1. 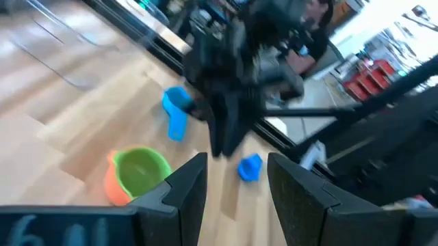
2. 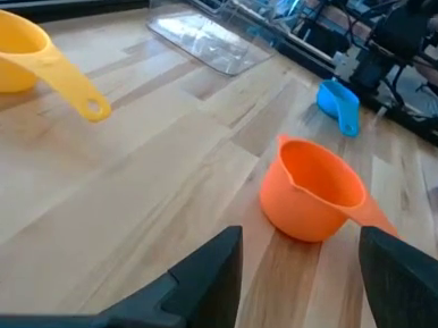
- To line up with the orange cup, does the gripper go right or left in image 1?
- left
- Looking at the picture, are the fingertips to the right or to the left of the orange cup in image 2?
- left
